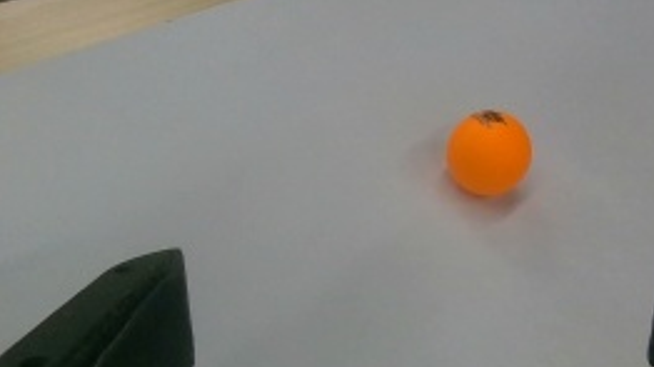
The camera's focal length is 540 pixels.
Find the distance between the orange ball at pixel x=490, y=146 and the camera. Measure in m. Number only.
0.243
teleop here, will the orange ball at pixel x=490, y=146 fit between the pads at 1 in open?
No.
